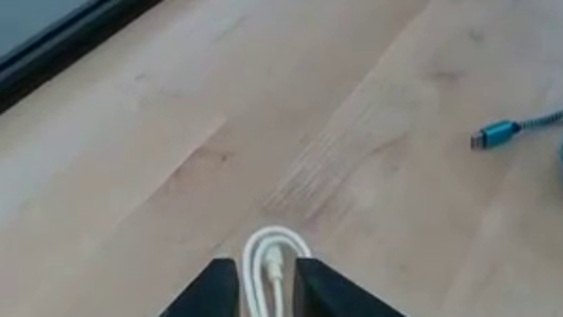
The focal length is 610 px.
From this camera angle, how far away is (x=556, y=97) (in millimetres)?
372

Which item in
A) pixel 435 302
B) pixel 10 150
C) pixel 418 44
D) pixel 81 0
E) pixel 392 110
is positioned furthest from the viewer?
pixel 81 0

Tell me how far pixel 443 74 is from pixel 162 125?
0.172 m

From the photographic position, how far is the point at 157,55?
15.16 inches

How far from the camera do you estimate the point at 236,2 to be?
0.435m

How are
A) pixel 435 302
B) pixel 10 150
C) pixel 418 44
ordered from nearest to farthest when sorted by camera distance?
1. pixel 435 302
2. pixel 10 150
3. pixel 418 44

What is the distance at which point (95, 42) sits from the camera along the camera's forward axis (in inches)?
15.14

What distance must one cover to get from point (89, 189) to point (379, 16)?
23.6 centimetres

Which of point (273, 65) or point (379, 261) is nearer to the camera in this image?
point (379, 261)

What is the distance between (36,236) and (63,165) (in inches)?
1.90

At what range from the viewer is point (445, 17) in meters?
0.429

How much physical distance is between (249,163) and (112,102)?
9.4 cm

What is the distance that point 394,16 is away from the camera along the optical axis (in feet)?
1.409

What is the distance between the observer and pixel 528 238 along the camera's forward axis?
0.294 metres

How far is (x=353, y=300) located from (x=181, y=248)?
0.199m

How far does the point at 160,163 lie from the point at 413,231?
130mm

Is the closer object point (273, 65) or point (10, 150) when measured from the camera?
point (10, 150)

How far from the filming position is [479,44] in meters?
0.408

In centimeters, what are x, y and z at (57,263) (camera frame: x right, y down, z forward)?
(-10.2, 4.7, 26.6)

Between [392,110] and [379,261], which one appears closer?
[379,261]

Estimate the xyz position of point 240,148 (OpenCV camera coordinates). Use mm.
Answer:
(-23, -6, 328)

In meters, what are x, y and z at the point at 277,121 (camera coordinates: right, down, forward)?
(-0.004, -0.020, 0.345)

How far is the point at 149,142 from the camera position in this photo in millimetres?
326
